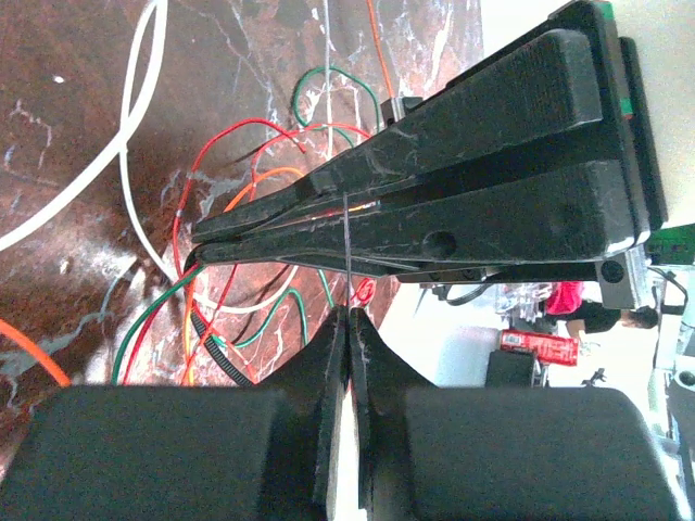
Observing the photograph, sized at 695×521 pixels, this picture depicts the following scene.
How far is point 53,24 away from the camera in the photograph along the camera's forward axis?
0.12 metres

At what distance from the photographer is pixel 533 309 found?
0.85 m

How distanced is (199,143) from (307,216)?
0.06 m

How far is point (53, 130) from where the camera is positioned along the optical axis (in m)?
0.12

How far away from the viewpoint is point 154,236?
14.7 cm

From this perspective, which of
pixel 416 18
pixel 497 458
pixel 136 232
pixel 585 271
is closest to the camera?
pixel 497 458

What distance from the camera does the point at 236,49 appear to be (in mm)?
175

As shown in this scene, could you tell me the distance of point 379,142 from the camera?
0.394ft

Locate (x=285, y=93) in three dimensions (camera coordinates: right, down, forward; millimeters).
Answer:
(-31, -82, 206)

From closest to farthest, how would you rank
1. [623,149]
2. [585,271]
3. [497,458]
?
1. [497,458]
2. [623,149]
3. [585,271]

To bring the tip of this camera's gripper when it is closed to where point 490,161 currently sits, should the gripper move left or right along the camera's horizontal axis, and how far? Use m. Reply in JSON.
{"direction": "right", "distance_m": 0.045}

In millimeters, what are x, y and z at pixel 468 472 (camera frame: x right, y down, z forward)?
(9, 15, 30)

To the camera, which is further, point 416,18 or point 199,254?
point 416,18

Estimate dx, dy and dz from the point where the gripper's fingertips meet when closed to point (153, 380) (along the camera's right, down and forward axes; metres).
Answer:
(-0.063, 0.024, 0.001)

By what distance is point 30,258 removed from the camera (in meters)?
0.11

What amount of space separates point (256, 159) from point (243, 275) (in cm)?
5.2

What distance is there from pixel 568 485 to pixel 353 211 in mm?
103

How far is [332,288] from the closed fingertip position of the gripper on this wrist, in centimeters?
10.9

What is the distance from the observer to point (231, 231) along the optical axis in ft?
0.44

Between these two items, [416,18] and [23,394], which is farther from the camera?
[416,18]

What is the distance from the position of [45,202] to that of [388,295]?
0.828 ft

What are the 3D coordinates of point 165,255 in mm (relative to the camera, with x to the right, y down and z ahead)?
(-66, -2, 152)

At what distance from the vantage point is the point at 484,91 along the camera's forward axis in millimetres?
104

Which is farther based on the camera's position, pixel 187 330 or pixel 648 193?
pixel 187 330

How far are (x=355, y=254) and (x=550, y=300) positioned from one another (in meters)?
0.82

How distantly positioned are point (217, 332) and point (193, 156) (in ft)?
0.23

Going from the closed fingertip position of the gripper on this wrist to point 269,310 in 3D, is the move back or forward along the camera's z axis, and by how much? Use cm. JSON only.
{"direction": "forward", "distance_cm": 5.7}
